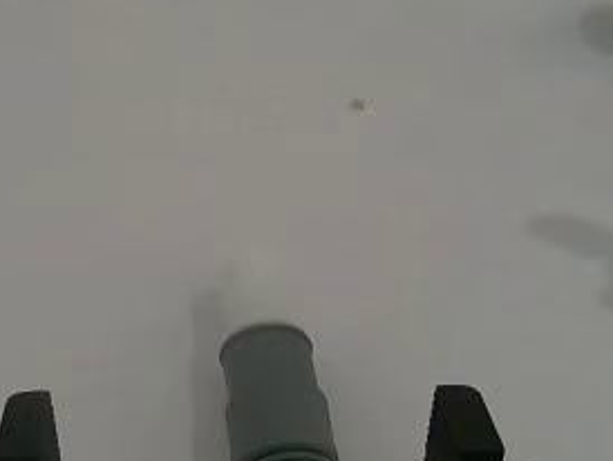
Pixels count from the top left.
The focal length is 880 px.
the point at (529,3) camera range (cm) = 38.1
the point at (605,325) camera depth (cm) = 27.7
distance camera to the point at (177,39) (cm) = 36.4
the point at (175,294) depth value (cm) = 28.0
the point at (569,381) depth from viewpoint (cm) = 26.3
